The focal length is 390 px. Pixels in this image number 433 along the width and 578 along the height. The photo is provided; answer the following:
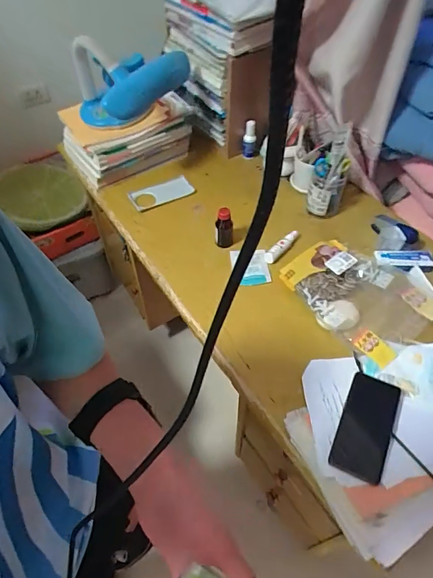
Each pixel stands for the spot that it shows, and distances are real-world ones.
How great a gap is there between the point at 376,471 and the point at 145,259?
64.4 cm

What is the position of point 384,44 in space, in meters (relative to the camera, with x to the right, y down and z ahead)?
(0.365, -0.530, 0.848)

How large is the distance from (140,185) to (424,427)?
91.3 cm

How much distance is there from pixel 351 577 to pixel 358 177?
1.286 meters

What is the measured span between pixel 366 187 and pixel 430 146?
194 millimetres

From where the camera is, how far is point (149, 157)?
1155 mm

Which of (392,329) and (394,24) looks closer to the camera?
(392,329)

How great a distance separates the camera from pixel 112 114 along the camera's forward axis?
1.100 metres

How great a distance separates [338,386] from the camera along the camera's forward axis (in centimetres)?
68.4

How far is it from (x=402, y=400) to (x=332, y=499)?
204 millimetres

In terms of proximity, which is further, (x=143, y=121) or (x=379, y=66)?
(x=143, y=121)

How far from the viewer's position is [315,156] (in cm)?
99.4

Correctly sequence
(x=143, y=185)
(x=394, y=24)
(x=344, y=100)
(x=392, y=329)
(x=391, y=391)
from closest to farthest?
(x=391, y=391) → (x=392, y=329) → (x=394, y=24) → (x=344, y=100) → (x=143, y=185)

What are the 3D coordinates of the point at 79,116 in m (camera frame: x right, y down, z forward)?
(-0.384, -0.482, 1.094)

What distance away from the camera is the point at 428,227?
4.137 ft

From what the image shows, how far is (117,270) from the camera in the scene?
1680 mm

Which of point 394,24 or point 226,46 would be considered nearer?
point 394,24

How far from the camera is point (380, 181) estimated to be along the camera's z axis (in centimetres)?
126.7

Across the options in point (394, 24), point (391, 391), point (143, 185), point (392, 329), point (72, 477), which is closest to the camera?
point (72, 477)

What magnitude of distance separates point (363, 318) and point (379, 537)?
14.46 inches

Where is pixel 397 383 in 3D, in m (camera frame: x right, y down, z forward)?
(0.312, 0.163, 0.674)

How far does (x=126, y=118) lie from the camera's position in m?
1.157

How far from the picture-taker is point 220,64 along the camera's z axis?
1.049m
